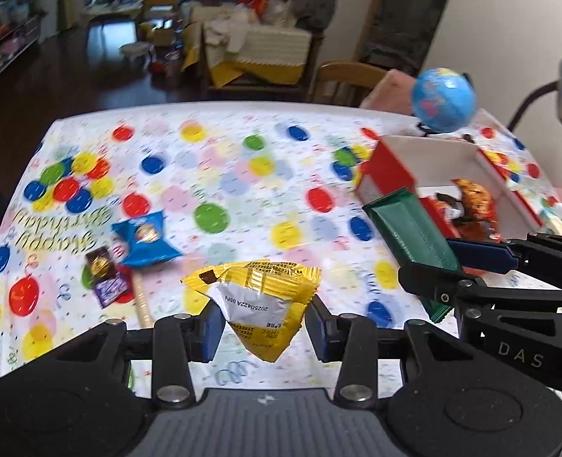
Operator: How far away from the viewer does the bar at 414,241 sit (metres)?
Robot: It's about 0.178 m away.
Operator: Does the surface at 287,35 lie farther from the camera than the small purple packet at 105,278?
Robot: yes
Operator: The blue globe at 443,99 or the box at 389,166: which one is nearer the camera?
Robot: Looks like the box.
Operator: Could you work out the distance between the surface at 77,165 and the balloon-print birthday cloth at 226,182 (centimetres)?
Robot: Somewhere around 24.3 cm.
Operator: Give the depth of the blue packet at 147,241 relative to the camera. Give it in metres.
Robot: Maybe 0.311 m.
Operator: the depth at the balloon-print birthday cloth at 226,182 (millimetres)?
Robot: It's 447 mm away.
